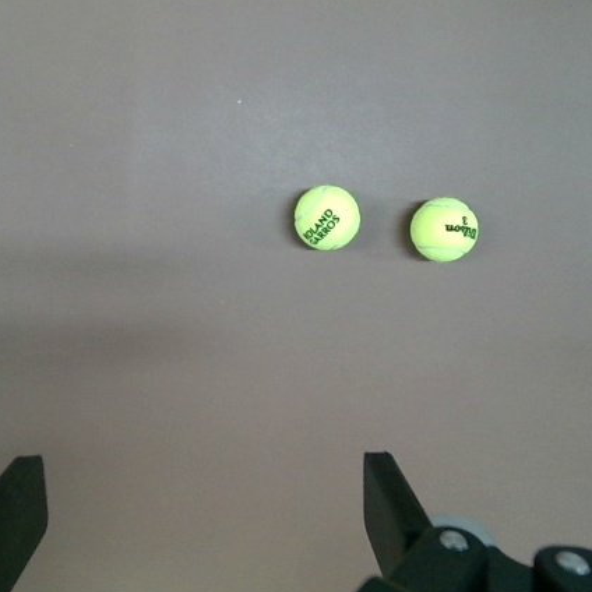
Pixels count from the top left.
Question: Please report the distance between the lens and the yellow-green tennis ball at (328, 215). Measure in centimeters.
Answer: about 54.5 centimeters

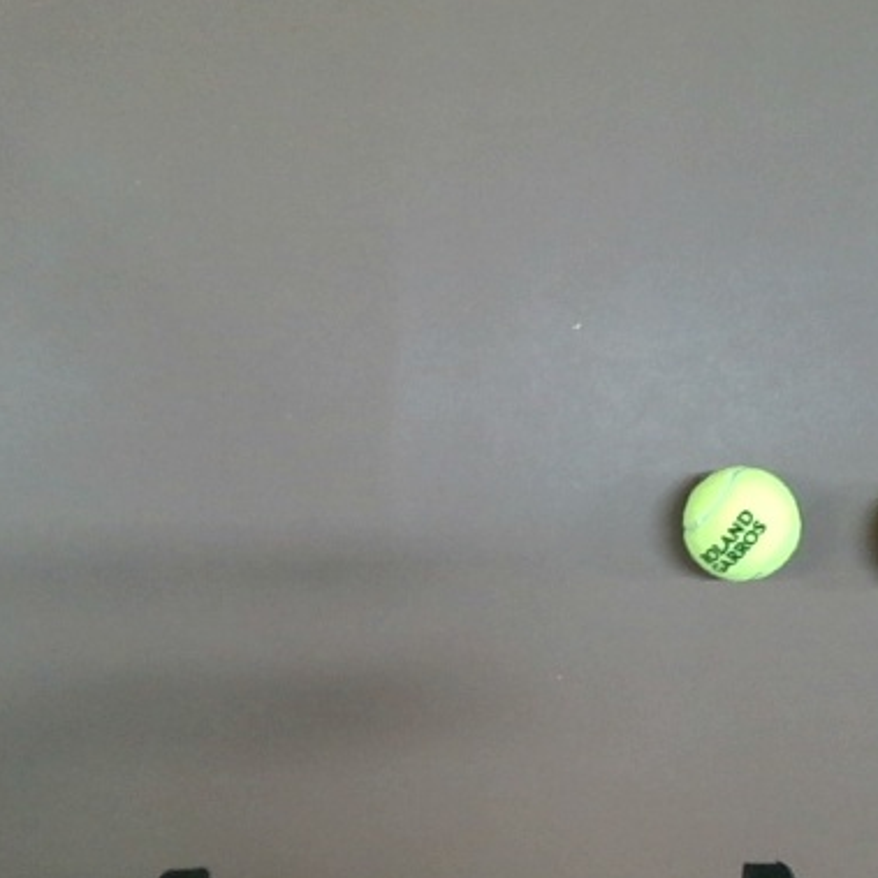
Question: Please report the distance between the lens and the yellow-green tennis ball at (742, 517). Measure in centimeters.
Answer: about 51.0 centimeters

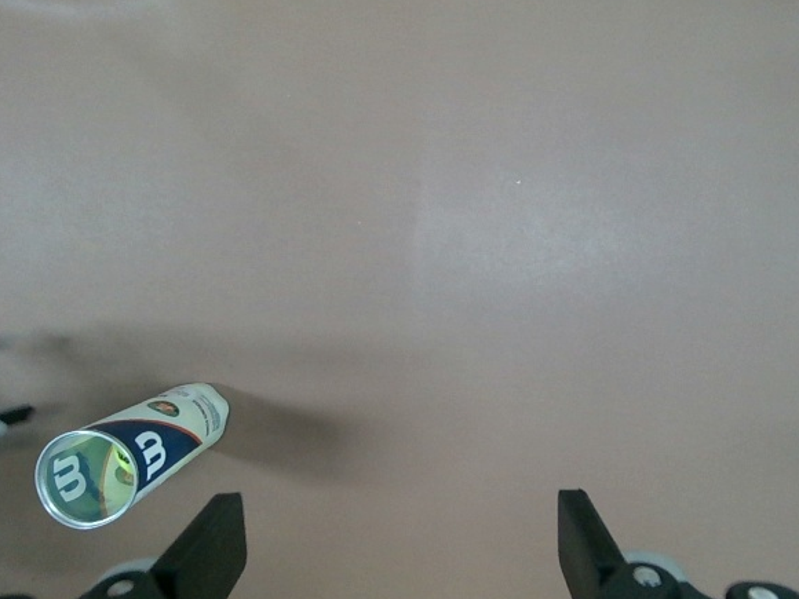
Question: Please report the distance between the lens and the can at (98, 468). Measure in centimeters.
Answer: about 46.2 centimeters

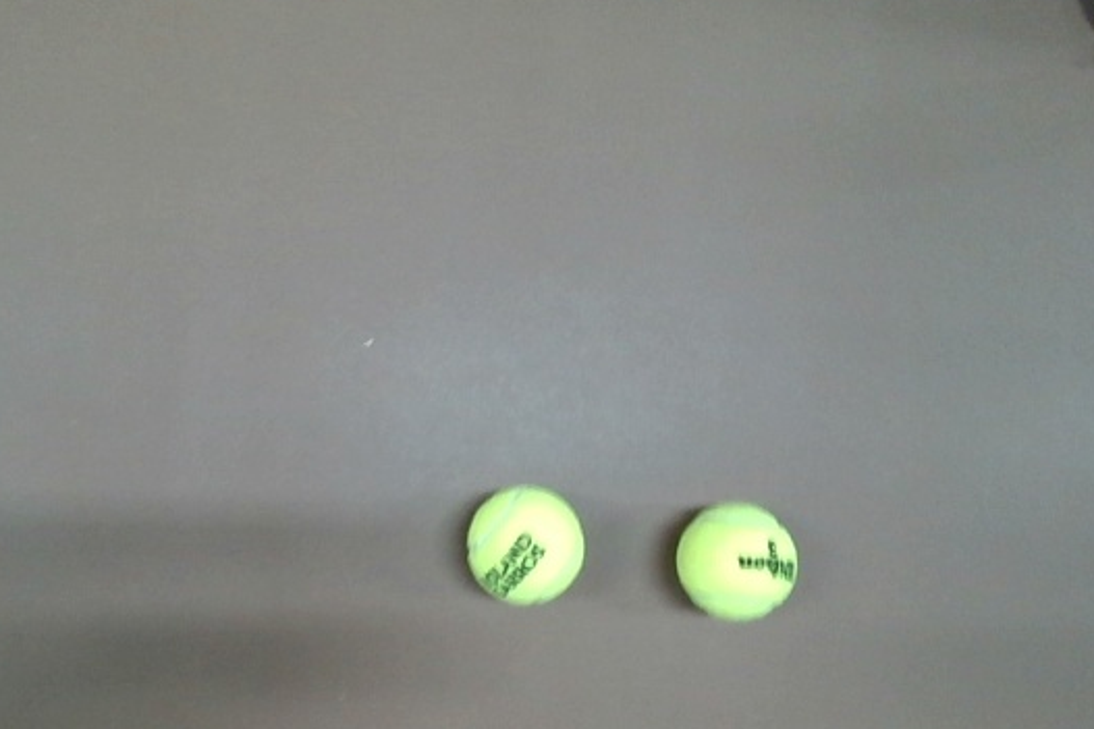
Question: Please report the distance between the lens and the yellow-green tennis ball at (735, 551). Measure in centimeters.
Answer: about 45.6 centimeters

